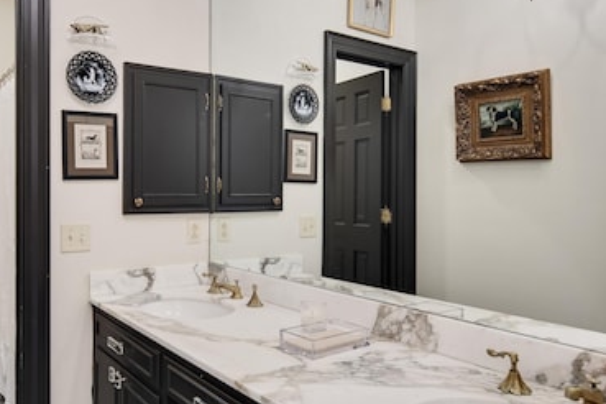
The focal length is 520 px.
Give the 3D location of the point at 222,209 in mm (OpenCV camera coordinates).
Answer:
(-406, 35, 2570)

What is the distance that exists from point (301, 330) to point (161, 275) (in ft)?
3.50

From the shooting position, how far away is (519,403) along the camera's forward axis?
122 cm

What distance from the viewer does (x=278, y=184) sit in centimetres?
232

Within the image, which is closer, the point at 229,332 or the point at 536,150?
the point at 536,150

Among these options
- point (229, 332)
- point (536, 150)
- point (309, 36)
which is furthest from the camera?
point (309, 36)

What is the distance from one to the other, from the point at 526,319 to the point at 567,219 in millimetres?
293

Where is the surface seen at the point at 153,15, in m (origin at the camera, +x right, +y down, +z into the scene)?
(-0.71, -0.88, 2.37)

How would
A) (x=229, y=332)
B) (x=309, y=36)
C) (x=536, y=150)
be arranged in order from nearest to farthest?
(x=536, y=150) < (x=229, y=332) < (x=309, y=36)

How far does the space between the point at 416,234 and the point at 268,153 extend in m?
0.92

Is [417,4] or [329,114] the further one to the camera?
[329,114]

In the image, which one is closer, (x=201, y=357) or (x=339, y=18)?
(x=201, y=357)

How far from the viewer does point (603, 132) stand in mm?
1242

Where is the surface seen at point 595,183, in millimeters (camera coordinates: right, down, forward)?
(653, -45, 1260)

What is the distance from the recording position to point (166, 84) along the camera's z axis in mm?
2415

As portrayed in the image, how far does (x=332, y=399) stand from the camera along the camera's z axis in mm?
1198

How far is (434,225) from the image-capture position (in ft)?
5.30

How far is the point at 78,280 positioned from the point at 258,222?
2.75 ft

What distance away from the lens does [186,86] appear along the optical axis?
2.48 m

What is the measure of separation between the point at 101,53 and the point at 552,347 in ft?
6.52

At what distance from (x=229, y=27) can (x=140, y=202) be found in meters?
0.96

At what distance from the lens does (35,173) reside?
6.69 feet

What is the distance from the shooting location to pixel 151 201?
240 centimetres
